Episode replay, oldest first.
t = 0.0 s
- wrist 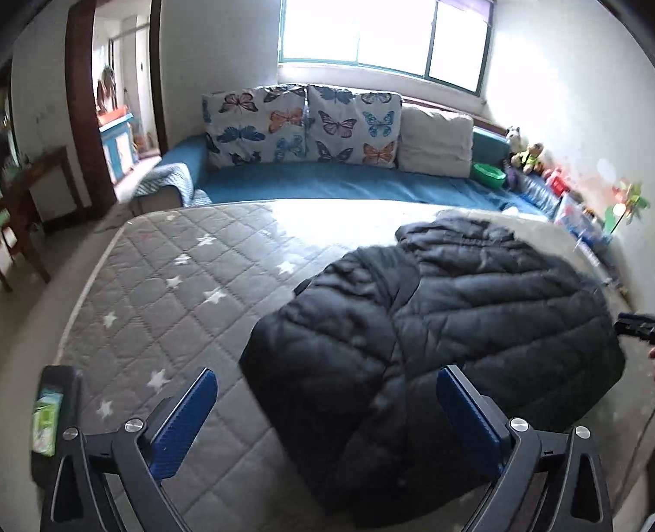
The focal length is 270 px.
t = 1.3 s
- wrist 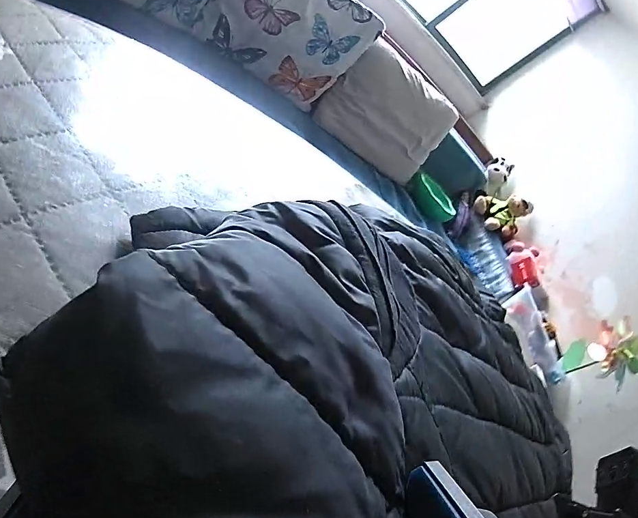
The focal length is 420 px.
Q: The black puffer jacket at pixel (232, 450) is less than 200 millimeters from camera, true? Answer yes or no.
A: Yes.
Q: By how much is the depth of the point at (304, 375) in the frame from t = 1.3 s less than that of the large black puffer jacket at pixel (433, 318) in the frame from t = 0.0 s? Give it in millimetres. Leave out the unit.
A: 108
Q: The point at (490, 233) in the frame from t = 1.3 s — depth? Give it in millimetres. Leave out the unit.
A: 2637
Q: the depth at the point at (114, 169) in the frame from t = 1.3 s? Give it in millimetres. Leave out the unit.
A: 247
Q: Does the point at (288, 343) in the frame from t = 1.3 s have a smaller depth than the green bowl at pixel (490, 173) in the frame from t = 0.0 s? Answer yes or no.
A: Yes.
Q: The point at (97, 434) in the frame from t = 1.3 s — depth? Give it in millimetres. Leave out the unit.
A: 70
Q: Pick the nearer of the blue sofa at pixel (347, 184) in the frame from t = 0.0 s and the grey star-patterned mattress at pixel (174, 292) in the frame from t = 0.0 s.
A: grey star-patterned mattress
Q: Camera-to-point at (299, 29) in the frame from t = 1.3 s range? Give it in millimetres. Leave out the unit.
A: 1581
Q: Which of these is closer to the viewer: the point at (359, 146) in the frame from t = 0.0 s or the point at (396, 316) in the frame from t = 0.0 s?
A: point at (396, 316) in the frame from t = 0.0 s
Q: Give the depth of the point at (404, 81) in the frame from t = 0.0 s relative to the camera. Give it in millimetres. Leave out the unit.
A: 2298
